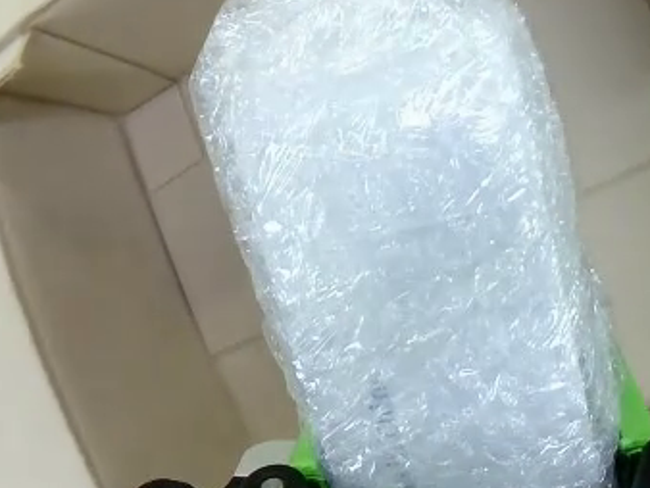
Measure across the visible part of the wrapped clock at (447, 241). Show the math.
Physical span ≈ 5.0 cm
Edge pixels: (259, 303), (574, 201)
Span in pixels = √((574 - 259)² + (303 - 201)²) = 331 px
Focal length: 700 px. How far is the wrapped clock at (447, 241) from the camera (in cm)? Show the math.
Distance = focal length · physical span / span in pixels = 700 · 5.0 / 331 = 10.6 cm
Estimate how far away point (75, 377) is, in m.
0.22
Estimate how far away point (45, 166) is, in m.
0.25
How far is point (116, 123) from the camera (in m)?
0.31
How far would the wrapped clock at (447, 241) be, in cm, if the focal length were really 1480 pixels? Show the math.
Distance = focal length · physical span / span in pixels = 1480 · 5.0 / 331 = 22.4 cm
